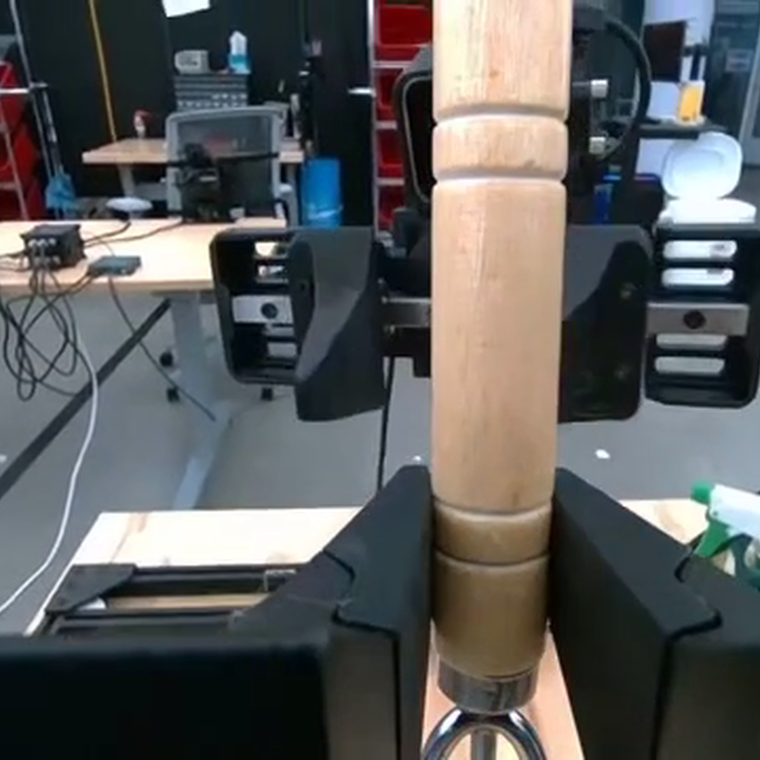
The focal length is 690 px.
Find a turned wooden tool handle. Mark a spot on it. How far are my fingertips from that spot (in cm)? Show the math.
Where the fingertips would meet: pixel (489, 505), depth: about 11.0 cm
Turned wooden tool handle: pixel (501, 39), depth: about 8.0 cm
Ahead = object depth - fingertip depth = 8.0 - 11.0 = -3.0 cm
Right of the fingertips: about -0.1 cm
Down from the fingertips: about -6.0 cm
Total distance = sqrt(ahead^2 + right^2 + down^2) = sqrt((-3.0)^2 + (-0.1)^2 + (-6.0)^2) = 6.7 cm
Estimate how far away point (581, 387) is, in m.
0.192
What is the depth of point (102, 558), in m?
0.666
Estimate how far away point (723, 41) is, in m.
5.161
